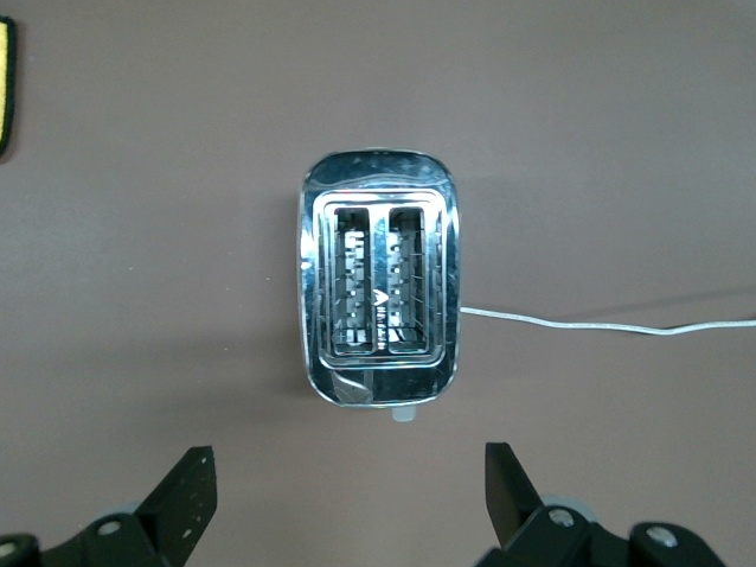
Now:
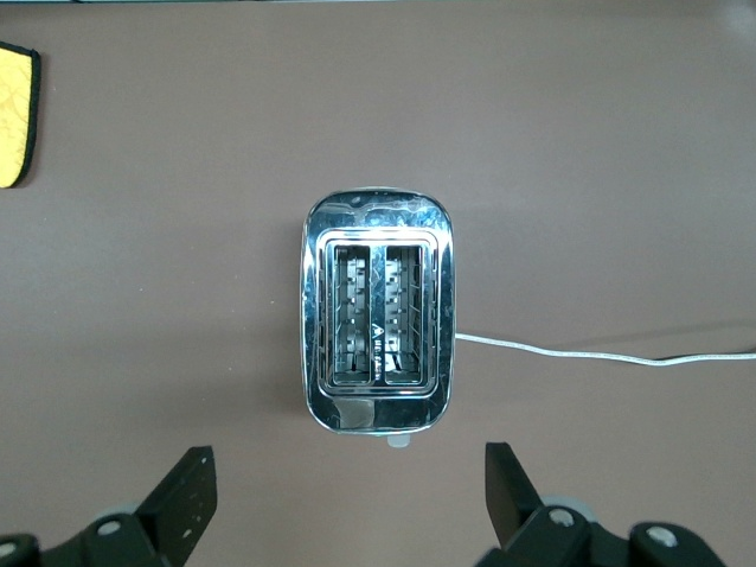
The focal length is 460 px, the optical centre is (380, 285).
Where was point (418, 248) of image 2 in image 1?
[420, 212]
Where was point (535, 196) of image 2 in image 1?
[536, 163]
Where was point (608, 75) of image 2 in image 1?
[609, 37]
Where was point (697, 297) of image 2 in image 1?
[703, 264]
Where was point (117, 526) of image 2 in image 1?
on the gripper
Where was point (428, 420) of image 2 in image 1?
[435, 390]
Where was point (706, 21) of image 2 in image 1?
out of view
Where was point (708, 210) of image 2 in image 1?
[713, 175]
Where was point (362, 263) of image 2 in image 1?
[360, 234]
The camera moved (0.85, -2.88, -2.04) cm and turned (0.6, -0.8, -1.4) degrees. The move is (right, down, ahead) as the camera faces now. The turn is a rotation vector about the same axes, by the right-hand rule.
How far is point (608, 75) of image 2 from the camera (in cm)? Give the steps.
Match in image 1: (609, 37)
Lens distortion: small
With the camera's turn undone = (609, 37) rotated by (-0.6, 0.8, 1.4) degrees = (622, 47)
Disparity in y = 47 − 75 = -28 px
Pixels from centre = 47 − 285 = -238 px
Depth = (focal length × move down − pixels from centre × move ahead) / disparity = (460 × (-2.88) − (-238) × (-2.04)) / (-28) = (-1324.8 − 485.52) / (-28) = -1810.32 / (-28) = 64.7 cm
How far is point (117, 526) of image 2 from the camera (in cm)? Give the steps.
Match in image 1: it moves with the camera, so can't triangulate
Estimated depth ≈ 10.5 cm
